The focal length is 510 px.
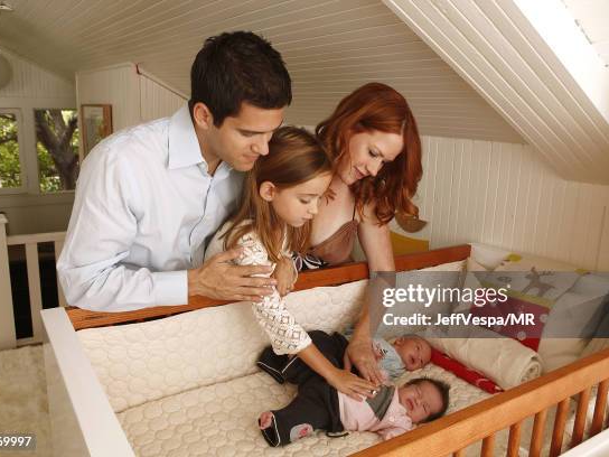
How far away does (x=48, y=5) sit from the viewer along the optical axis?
3.51 m

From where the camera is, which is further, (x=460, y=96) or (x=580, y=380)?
(x=460, y=96)

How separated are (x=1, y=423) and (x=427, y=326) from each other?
1.80 metres

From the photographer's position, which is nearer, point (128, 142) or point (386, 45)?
point (128, 142)

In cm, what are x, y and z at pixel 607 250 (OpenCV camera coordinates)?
(111, 8, 187)

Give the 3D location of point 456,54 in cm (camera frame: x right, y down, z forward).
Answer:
(43, -49, 143)

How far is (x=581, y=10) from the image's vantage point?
1.19 metres

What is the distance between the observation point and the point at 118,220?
1.27 meters

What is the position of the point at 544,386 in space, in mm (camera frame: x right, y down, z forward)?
(527, 347, 1117)

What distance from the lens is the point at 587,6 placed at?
117 centimetres

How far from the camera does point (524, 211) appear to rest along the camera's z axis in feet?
6.93

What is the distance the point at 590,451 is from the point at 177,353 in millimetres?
1175

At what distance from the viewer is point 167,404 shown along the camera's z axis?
1.58m

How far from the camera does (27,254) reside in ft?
9.28

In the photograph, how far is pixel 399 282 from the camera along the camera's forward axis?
203 cm

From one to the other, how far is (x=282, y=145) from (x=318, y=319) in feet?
2.50

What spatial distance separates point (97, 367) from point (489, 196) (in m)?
1.69

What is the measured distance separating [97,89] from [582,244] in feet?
15.8

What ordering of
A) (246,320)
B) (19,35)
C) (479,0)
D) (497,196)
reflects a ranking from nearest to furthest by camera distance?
(479,0), (246,320), (497,196), (19,35)

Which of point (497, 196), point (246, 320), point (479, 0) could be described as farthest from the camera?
point (497, 196)

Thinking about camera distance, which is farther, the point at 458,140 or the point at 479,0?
the point at 458,140

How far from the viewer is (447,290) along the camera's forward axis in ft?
7.34

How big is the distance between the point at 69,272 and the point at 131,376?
0.44 meters
